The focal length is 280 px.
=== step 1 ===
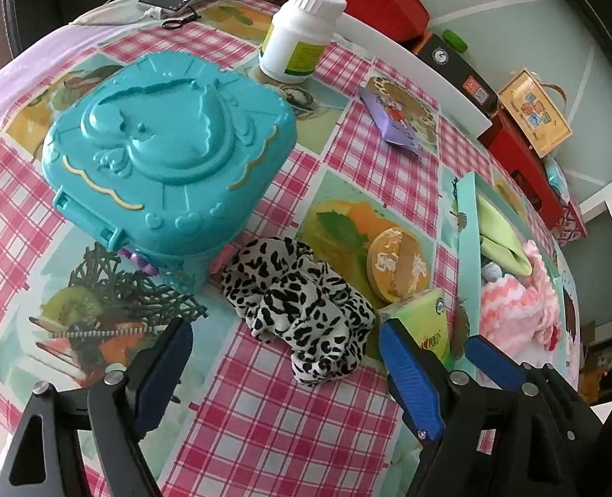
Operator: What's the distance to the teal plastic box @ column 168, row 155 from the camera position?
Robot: about 6.5 centimeters
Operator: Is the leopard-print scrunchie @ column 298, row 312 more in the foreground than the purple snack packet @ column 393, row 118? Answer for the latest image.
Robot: yes
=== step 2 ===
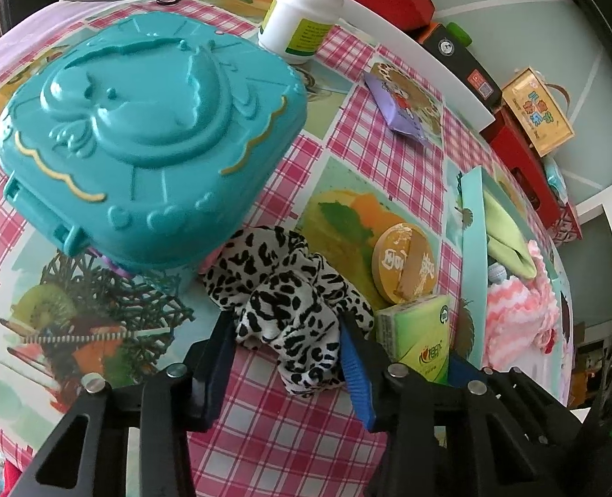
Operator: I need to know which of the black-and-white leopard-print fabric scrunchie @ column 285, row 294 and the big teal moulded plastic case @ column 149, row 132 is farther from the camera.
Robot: the black-and-white leopard-print fabric scrunchie
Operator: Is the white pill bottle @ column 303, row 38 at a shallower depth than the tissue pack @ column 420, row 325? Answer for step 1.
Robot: no
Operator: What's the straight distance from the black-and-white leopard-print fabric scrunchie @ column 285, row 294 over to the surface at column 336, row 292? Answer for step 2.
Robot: about 3.3 centimeters
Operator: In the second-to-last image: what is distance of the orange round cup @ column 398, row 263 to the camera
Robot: about 17.3 centimeters
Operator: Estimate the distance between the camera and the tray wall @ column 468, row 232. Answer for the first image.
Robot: about 22.9 centimeters
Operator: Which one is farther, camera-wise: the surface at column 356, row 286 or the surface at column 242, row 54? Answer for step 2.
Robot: the surface at column 356, row 286
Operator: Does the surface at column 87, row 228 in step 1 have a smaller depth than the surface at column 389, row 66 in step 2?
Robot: yes
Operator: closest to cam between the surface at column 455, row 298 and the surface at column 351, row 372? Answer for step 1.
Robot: the surface at column 351, row 372
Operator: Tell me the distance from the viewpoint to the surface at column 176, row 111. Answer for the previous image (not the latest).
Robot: about 7.2 centimeters
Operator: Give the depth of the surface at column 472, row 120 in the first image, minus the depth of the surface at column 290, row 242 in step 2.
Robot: 28.4 centimeters
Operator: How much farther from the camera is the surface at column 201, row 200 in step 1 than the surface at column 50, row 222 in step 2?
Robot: 3.0 centimeters
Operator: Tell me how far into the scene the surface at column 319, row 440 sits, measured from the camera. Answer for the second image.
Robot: about 12.0 centimeters
